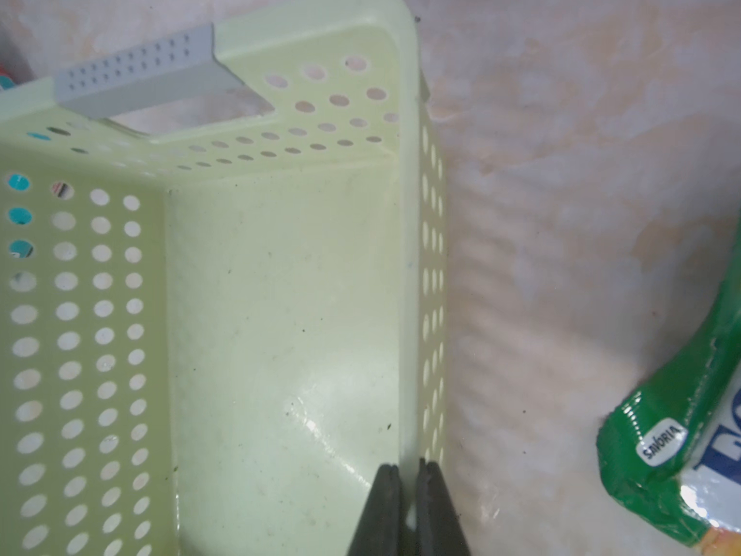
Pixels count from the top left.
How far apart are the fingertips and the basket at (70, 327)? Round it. About 21 cm.
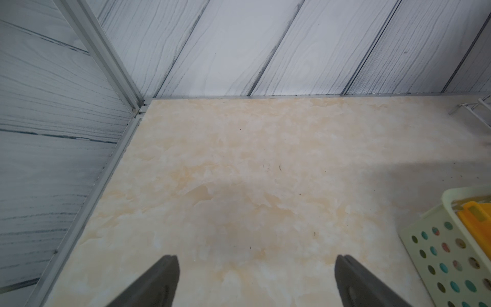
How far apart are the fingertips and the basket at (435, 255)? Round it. About 21 cm.
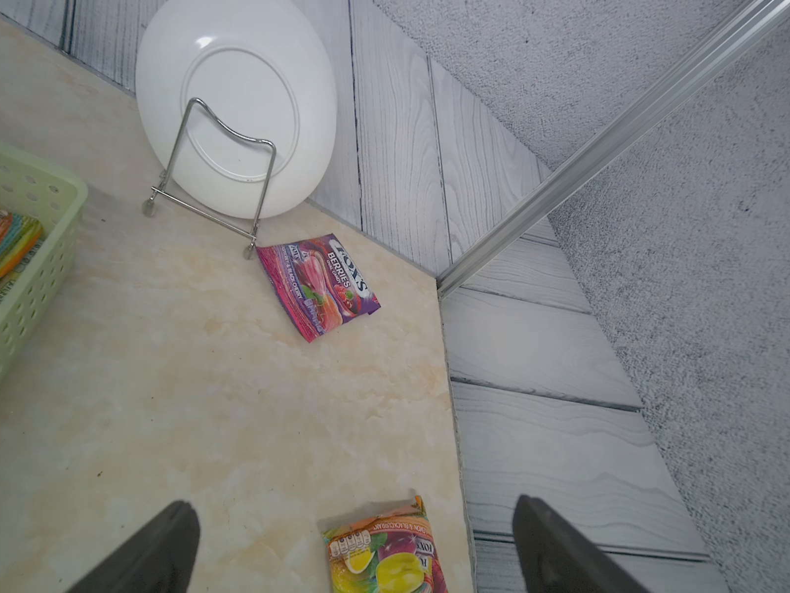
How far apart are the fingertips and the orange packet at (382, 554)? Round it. About 26 cm.
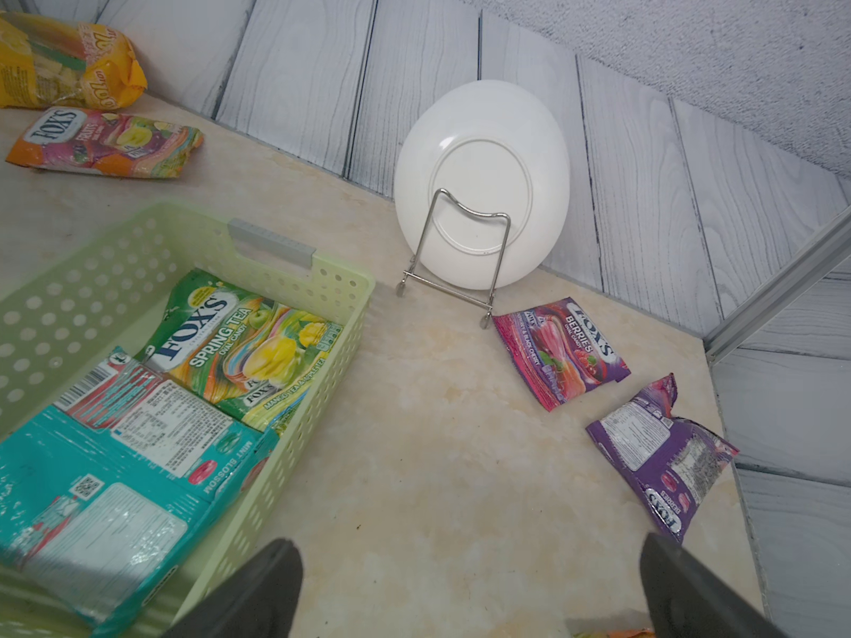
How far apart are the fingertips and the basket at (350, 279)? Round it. About 29 cm.
